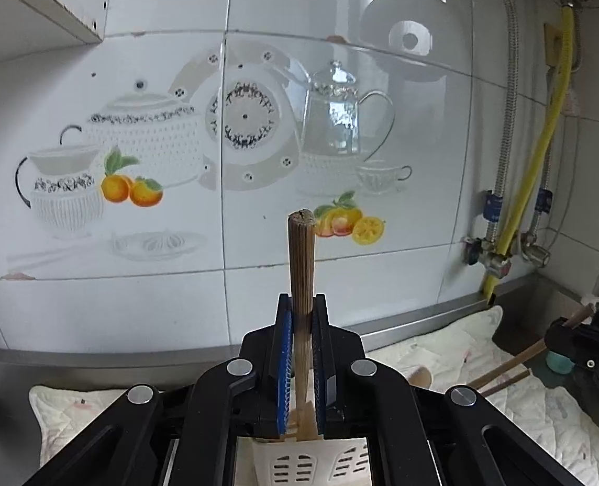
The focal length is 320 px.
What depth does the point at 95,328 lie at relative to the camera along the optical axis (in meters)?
0.328

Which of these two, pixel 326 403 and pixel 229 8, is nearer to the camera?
pixel 326 403

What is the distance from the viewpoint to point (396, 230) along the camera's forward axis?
41.2 cm

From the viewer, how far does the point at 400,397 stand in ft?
0.226

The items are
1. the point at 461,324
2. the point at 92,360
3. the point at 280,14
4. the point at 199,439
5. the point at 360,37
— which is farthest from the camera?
the point at 461,324

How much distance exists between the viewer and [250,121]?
0.993 feet

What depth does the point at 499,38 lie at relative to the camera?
1.157 ft

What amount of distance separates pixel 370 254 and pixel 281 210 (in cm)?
13.7

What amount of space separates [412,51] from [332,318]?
0.363 meters

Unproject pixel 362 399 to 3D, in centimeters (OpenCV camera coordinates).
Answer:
(1.6, 4.0, 7.5)

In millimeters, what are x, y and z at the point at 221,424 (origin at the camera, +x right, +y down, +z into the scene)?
(-17, 40, 61)

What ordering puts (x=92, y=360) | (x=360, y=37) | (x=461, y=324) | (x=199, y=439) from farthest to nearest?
(x=461, y=324) → (x=92, y=360) → (x=360, y=37) → (x=199, y=439)

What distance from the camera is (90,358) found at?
0.329 m

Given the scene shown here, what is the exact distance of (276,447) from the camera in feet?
0.772

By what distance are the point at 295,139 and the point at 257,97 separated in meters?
0.060

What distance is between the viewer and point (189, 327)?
0.368 meters

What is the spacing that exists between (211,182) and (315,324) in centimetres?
24.3

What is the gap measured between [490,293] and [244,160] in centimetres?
49.0

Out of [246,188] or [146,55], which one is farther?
[246,188]

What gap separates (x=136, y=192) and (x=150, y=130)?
64 mm

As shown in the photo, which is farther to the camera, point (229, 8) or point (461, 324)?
point (461, 324)

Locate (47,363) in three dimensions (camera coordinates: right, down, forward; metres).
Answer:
(-0.325, 0.163, 0.301)

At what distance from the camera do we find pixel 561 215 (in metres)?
0.520
